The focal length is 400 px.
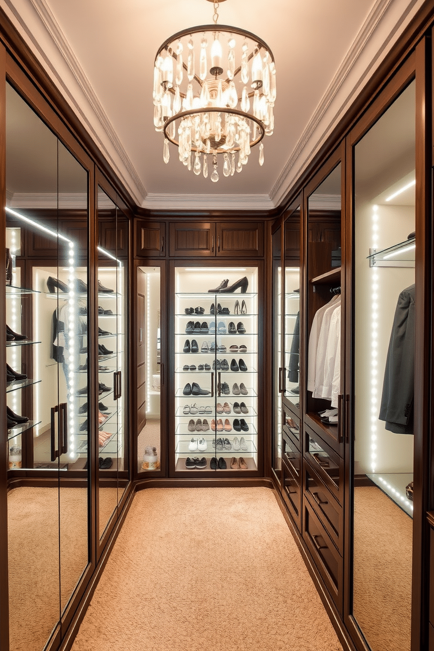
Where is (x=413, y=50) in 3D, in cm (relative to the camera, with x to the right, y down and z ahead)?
(69, -96, 139)

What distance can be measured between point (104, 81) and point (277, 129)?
1.09 meters

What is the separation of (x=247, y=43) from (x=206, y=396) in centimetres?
314

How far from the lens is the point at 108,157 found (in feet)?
8.83

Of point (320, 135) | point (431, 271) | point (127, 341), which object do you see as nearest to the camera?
point (431, 271)

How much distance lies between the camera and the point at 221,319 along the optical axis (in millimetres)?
4137

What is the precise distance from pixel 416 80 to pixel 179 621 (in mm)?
2705

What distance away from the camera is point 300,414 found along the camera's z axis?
9.54 ft

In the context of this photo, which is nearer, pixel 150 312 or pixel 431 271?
pixel 431 271

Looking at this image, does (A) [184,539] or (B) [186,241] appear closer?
(A) [184,539]

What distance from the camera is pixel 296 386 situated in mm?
3029

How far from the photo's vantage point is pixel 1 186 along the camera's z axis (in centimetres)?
131

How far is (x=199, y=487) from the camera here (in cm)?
390

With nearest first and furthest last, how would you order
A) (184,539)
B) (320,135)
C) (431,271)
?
(431,271) → (320,135) → (184,539)

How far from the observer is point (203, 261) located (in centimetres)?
392

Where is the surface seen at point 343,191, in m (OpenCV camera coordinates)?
(0.66, -0.70, 2.07)

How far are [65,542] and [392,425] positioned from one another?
5.40 ft

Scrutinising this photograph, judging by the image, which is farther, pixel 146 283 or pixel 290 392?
pixel 146 283

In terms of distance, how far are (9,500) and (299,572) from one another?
1.99 metres

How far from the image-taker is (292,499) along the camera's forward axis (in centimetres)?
318

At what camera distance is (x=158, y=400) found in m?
3.96

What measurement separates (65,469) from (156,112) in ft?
5.44

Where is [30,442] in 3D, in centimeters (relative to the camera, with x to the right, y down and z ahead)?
(-73, 46, 156)
